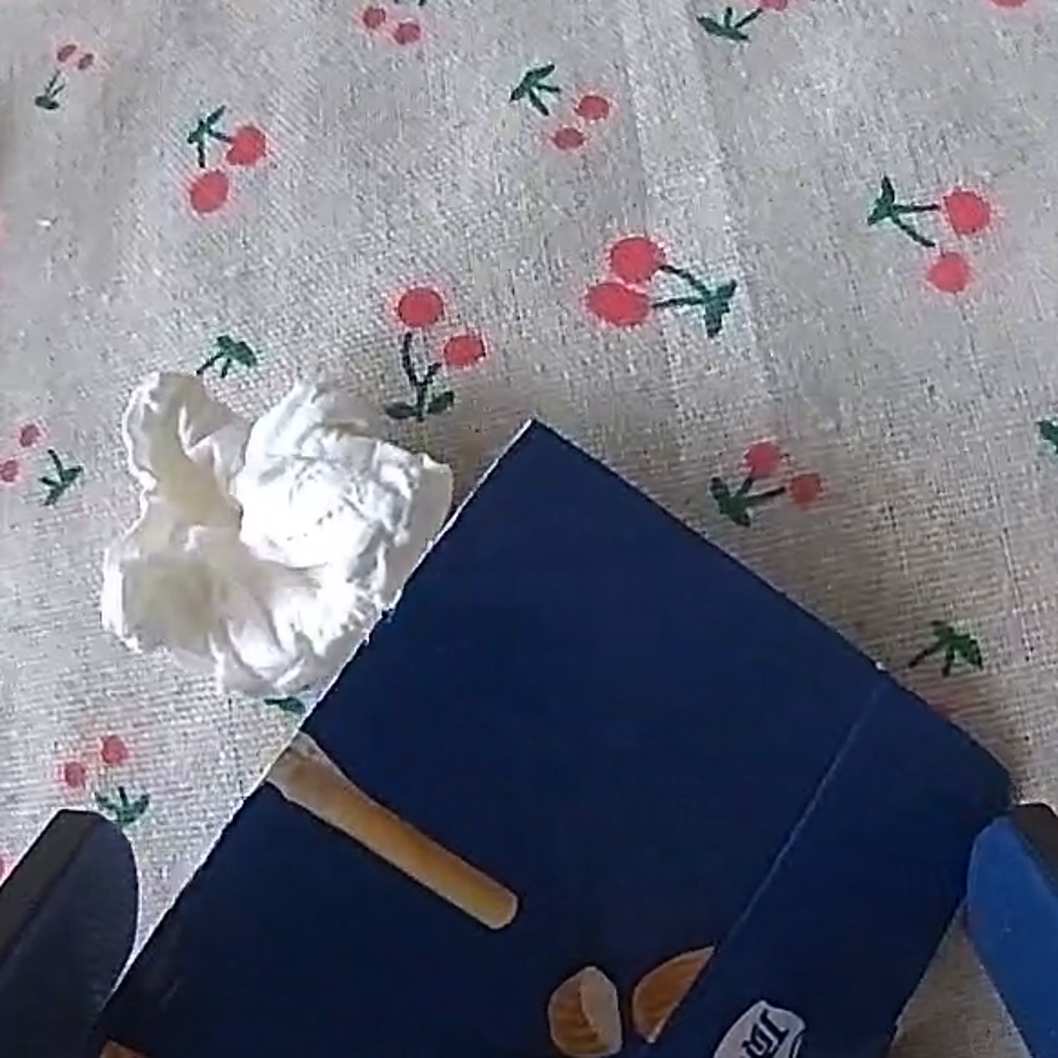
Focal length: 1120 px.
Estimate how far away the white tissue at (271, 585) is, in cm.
13.8
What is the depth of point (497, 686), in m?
0.109
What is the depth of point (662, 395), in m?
0.133
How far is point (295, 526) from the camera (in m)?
0.128
